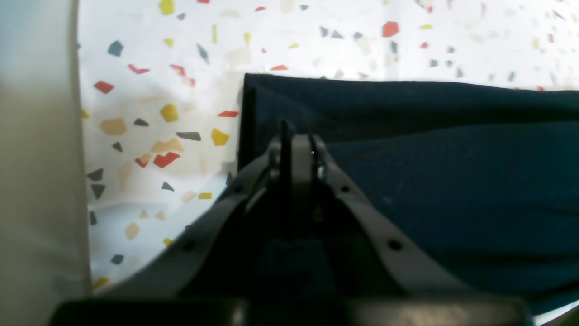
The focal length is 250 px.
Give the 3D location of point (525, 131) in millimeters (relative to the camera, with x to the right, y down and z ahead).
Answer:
(190, -28, 199)

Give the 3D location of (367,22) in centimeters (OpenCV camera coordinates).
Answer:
(5.7, -11.2, 19.2)

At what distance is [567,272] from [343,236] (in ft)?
0.837

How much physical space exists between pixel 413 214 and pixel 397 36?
142 mm

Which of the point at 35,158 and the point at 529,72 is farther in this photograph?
the point at 529,72

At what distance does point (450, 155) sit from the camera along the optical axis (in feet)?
0.625

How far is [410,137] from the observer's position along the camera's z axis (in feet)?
0.612

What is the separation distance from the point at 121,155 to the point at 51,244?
0.084m

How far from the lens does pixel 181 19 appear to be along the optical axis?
0.559ft

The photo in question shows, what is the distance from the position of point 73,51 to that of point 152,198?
0.365 feet

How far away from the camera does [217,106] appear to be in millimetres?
180

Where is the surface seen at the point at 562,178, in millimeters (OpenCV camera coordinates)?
(227, 11, 203)

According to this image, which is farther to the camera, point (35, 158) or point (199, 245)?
point (35, 158)

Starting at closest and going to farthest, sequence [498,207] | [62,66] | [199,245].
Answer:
[199,245] < [62,66] < [498,207]

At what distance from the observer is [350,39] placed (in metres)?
0.191

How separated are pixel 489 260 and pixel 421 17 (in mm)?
205

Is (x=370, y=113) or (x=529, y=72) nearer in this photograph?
(x=370, y=113)

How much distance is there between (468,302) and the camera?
0.038 meters

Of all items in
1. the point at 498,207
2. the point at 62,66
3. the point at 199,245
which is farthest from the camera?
the point at 498,207

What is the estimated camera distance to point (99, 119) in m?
0.161

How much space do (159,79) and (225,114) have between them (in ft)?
0.163

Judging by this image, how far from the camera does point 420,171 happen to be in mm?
189

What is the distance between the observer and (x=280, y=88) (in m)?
0.172
